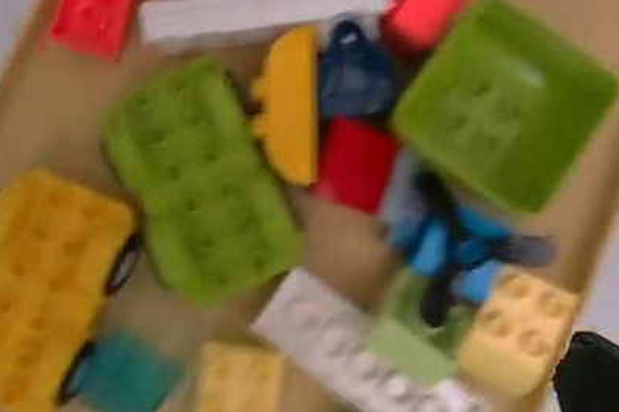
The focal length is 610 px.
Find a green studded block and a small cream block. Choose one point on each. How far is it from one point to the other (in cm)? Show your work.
Green studded block: at (207, 176), depth ≈ 25.7 cm
Small cream block: at (234, 404), depth ≈ 24.7 cm
Offset across the image ≈ 9.3 cm
Depth offset = 25.7 - 24.7 = 1.0 cm
Total distance = √(offset across the image² + depth offset²) = √(9.3² + 1.0²) = 9.4 cm
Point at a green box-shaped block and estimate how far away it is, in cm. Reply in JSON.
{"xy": [505, 108], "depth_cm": 24.9}
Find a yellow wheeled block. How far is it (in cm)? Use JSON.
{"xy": [44, 281], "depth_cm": 25.3}
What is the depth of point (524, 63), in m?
0.248
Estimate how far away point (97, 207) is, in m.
0.260
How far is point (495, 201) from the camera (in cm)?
23.4
